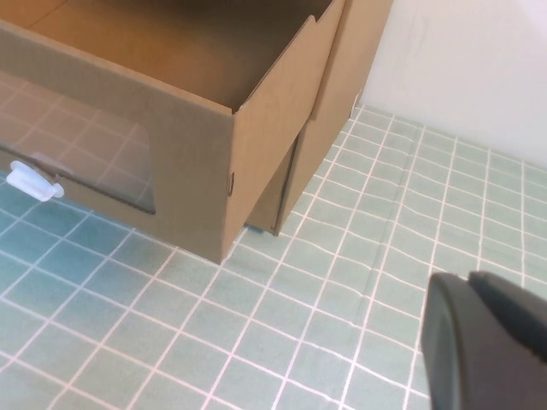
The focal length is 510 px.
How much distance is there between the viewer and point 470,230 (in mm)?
599

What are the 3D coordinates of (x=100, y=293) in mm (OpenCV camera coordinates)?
(-143, 71, 445)

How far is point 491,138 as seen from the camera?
745 millimetres

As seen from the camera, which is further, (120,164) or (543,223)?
(543,223)

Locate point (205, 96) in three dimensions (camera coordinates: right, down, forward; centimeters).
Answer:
(-5.2, -9.8, 44.2)

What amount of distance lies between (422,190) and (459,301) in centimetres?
57.5

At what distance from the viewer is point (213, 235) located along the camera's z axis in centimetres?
31.0

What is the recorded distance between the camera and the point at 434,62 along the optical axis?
712mm

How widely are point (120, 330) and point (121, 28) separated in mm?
279

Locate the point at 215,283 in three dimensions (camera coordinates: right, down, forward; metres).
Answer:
(-0.047, 0.067, 0.475)

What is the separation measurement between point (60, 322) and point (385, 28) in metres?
0.56

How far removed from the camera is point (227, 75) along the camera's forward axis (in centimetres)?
46.6

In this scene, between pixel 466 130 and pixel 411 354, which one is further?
pixel 466 130

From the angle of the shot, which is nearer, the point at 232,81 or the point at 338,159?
the point at 232,81

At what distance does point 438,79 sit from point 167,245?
0.46 metres

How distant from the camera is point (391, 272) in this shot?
1.717 ft

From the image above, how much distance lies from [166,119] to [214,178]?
3.9cm

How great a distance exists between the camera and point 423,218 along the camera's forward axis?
60.0cm

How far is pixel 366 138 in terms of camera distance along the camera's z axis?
0.71 meters

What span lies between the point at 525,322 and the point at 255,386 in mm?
344

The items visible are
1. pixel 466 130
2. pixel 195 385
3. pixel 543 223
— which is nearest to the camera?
pixel 195 385

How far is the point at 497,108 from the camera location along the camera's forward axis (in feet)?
2.34

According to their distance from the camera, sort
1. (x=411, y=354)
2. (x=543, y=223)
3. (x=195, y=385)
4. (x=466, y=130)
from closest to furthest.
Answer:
(x=195, y=385) < (x=411, y=354) < (x=543, y=223) < (x=466, y=130)
